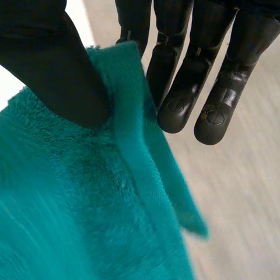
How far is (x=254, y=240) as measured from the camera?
1.643ft

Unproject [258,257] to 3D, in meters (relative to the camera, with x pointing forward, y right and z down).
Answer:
(0.496, 0.255, 0.254)

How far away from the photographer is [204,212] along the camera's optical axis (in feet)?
1.784

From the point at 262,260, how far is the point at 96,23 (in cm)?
76.9

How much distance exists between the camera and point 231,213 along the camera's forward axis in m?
0.522

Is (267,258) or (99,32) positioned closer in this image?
(267,258)

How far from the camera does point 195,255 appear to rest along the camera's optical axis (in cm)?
54.3

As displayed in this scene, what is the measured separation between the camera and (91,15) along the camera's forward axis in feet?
2.356

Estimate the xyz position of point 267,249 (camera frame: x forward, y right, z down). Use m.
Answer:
(0.490, 0.273, 0.235)

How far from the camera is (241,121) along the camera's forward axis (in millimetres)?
529

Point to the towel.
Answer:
[71,204]

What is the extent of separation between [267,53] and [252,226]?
0.387 m

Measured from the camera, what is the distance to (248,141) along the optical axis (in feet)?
1.708

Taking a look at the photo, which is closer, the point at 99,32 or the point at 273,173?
the point at 273,173

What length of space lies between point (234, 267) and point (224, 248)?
43 mm

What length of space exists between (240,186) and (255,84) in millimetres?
236

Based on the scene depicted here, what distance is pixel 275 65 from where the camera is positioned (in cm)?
51.2
